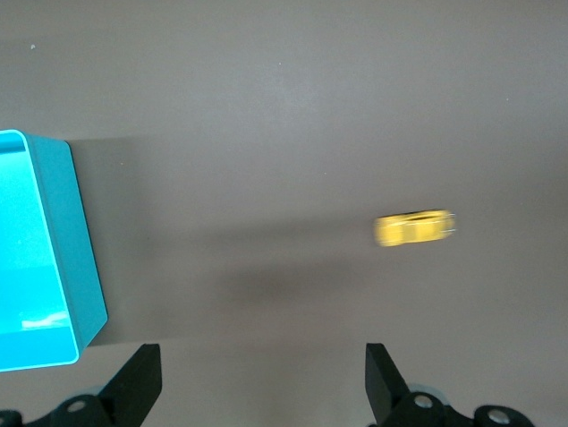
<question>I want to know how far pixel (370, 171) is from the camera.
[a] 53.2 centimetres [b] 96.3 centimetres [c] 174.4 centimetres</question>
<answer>[a] 53.2 centimetres</answer>
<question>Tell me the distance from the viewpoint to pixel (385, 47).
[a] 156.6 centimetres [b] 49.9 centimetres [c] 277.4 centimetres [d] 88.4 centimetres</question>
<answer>[b] 49.9 centimetres</answer>
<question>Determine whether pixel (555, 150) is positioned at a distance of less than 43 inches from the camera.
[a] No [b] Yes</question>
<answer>[b] Yes</answer>
